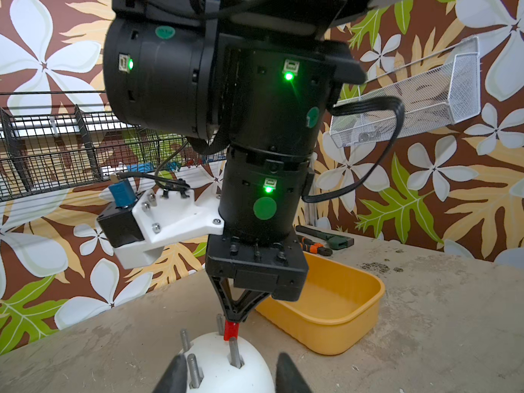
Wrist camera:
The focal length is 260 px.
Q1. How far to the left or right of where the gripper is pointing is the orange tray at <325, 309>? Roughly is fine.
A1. 7 inches right

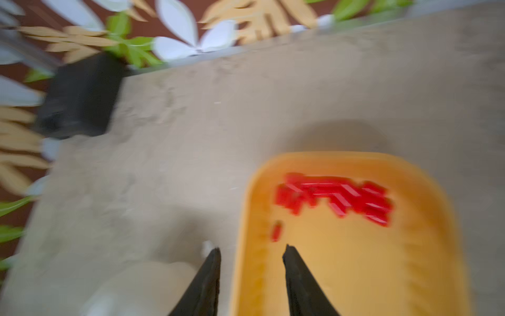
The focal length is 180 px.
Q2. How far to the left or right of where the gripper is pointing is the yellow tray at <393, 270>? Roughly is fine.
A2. 5 inches right

